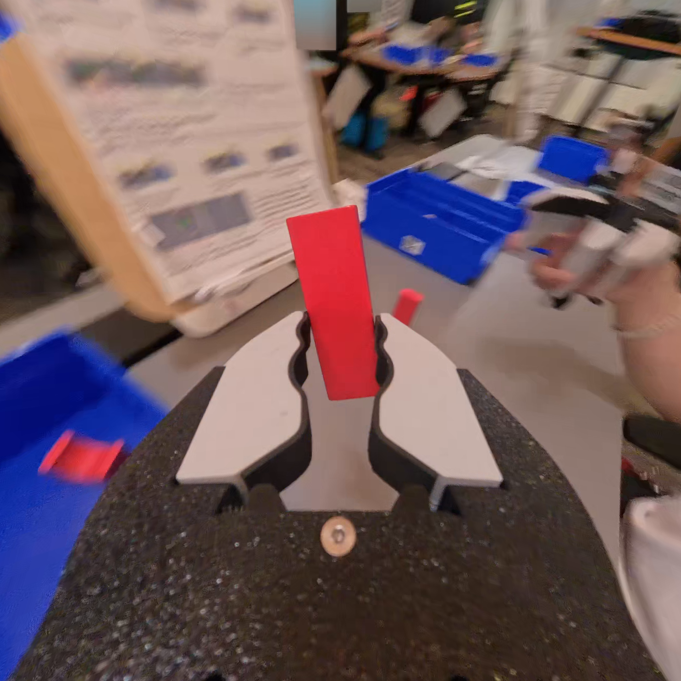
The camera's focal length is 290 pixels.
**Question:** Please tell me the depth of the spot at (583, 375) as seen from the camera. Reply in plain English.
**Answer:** The distance from the camera to the spot at (583, 375) is 0.474m.

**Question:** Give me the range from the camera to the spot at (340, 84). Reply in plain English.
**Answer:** The estimated depth of the spot at (340, 84) from the camera is 2.839m.

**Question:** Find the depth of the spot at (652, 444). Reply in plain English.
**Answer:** The photo places the spot at (652, 444) at a depth of 0.450m.

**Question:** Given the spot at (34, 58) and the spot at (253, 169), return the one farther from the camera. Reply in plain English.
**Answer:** Of the pair the spot at (34, 58) and the spot at (253, 169), the one farther out is the spot at (253, 169).

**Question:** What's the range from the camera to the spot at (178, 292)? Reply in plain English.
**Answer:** The spot at (178, 292) sits 0.318m from the camera.

